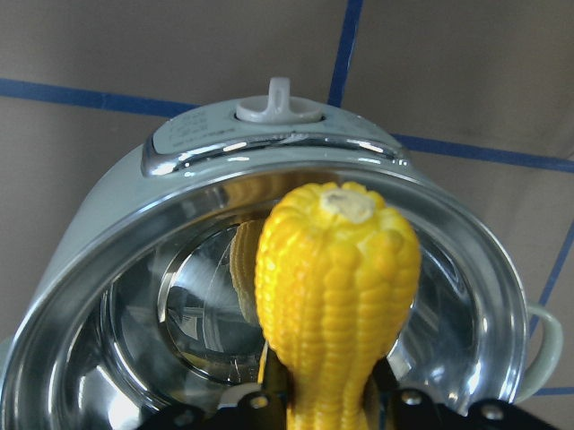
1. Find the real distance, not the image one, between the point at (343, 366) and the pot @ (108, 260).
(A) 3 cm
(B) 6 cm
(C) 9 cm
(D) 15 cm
(C)
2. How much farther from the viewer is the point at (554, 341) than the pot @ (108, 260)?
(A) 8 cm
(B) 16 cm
(A)
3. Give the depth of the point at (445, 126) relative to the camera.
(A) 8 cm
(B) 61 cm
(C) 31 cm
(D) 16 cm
(C)
